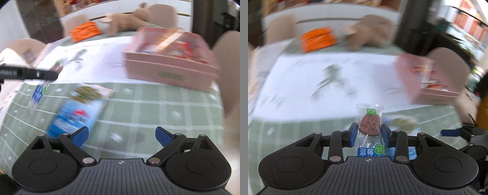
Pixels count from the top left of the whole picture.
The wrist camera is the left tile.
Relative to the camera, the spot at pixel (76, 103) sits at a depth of 21.1 centimeters.
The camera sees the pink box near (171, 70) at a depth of 19.4 centimeters.
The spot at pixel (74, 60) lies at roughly 36.6 centimeters from the camera.
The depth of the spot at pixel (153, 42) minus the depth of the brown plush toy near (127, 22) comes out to -9.3 centimeters.
